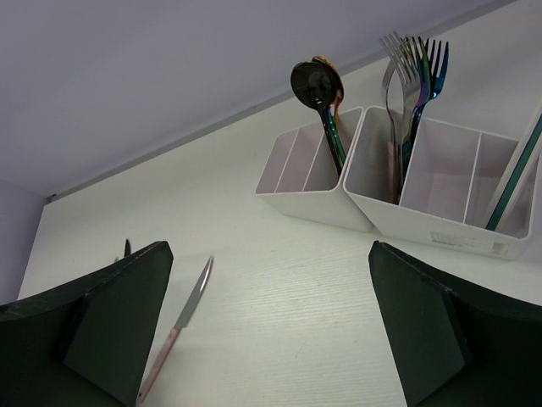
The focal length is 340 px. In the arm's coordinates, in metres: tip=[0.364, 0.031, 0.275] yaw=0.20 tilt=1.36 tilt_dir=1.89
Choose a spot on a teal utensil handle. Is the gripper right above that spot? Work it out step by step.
Teal utensil handle: at (334, 142)
Spot straight below the gripper: (392, 322)
Error right in the image ≈ -0.013 m
Error up in the image ≈ 0.177 m
Image right, in the arm's axes = (cos(yaw), sin(yaw)) = (cos(0.20), sin(0.20)) = (0.980, 0.199)
Image up, in the arm's axes = (-sin(yaw), cos(yaw)) = (-0.199, 0.980)
Move = error right * image right + error up * image up = -0.013 * (0.980, 0.199) + 0.177 * (-0.199, 0.980) = (-0.048, 0.171) m
Target = tip + move = (0.364, 0.031) + (-0.048, 0.171) = (0.316, 0.202) m
Distance to move = sqrt((-0.048)^2 + 0.171^2) = 0.178 m
Lined up (within 0.02 m)? 0.178 >= 0.02, so no
